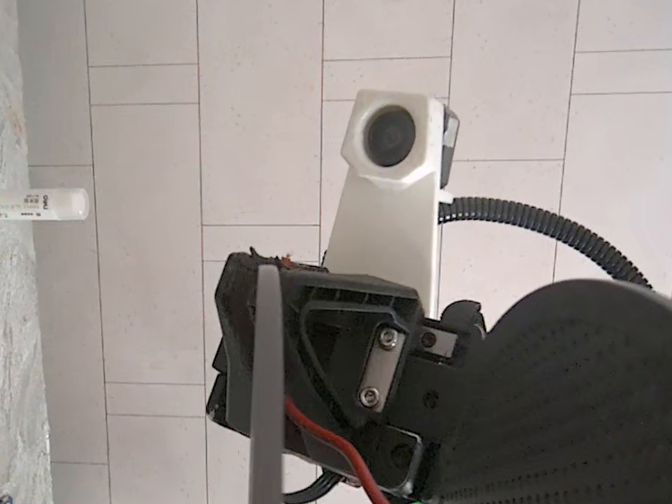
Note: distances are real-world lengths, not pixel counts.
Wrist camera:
(1) Tell me the distance between pixel (134, 344) and pixel (312, 81). Answer in a sentence.
Solution: I get 13.6in.
(2) Depth reading at pixel (163, 155)? Answer in a sentence.
Solution: The depth is 29.1in.
(3) Pixel (381, 360) — depth? Answer in a sentence.
Solution: It's 9.4in away.
(4) Say whether pixel (134, 344) is located less than 50in from the camera that shot this. (Y/N)
Solution: Y
(5) depth of pixel (428, 15)
Tell me briefly.
Solution: 28.9in, roughly.
(6) What's the depth of pixel (312, 81) in this frame? Tell me briefly.
Solution: 29.0in or so.
